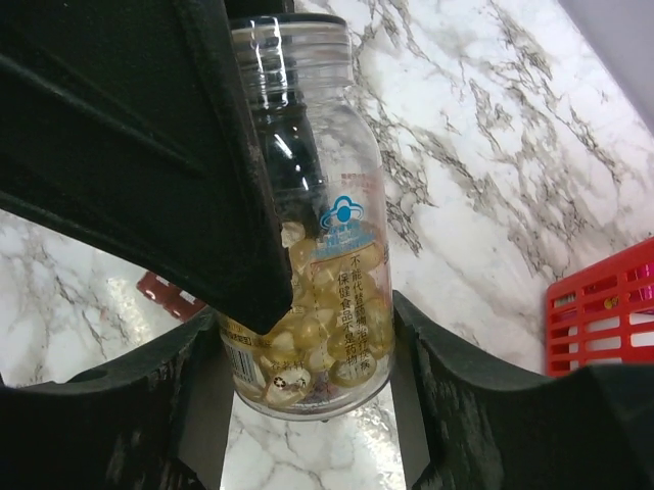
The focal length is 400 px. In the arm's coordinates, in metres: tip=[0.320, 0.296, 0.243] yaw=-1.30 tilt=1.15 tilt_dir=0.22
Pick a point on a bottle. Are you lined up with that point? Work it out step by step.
Bottle: at (342, 163)
Spot straight below the gripper: (313, 300)
Error right in the image ≈ 0.003 m
Error up in the image ≈ 0.025 m
Image right, in the arm's axes = (cos(yaw), sin(yaw)) = (cos(-1.30), sin(-1.30)) = (0.267, -0.964)
Image up, in the arm's axes = (-sin(yaw), cos(yaw)) = (0.964, 0.267)
Move = error right × image right + error up × image up = 0.003 × (0.267, -0.964) + 0.025 × (0.964, 0.267) = (0.025, 0.004) m
Target = tip + move = (0.320, 0.296) + (0.025, 0.004) = (0.345, 0.300) m
Length of the move = √(0.025² + 0.004²) = 0.025 m
Lined up (within 0.02 m)? 0.025 ≥ 0.02, so no
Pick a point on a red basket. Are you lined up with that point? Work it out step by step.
Red basket: at (603, 316)
Spot straight below the gripper: (313, 300)
Error right in the image ≈ 0.229 m
Error up in the image ≈ 0.008 m (measured parallel to the ground, though from here the point appears below the landing spot)
Image right, in the arm's axes = (cos(yaw), sin(yaw)) = (cos(-1.30), sin(-1.30)) = (0.267, -0.964)
Image up, in the arm's axes = (-sin(yaw), cos(yaw)) = (0.964, 0.267)
Move = error right × image right + error up × image up = 0.229 × (0.267, -0.964) + 0.008 × (0.964, 0.267) = (0.069, -0.219) m
Target = tip + move = (0.320, 0.296) + (0.069, -0.219) = (0.389, 0.077) m
Length of the move = √(0.069² + (-0.219)²) = 0.230 m
Lined up (within 0.02 m)? 0.230 ≥ 0.02, so no
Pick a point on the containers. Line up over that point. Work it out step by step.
Containers: at (167, 294)
Spot straight below the gripper: (313, 300)
Error right in the image ≈ -0.109 m
Error up in the image ≈ 0.034 m
Image right, in the arm's axes = (cos(yaw), sin(yaw)) = (cos(-1.30), sin(-1.30)) = (0.267, -0.964)
Image up, in the arm's axes = (-sin(yaw), cos(yaw)) = (0.964, 0.267)
Move = error right × image right + error up × image up = -0.109 × (0.267, -0.964) + 0.034 × (0.964, 0.267) = (0.004, 0.114) m
Target = tip + move = (0.320, 0.296) + (0.004, 0.114) = (0.324, 0.410) m
Length of the move = √(0.004² + 0.114²) = 0.114 m
Lined up before the move (within 0.02 m)? 0.114 ≥ 0.02, so no
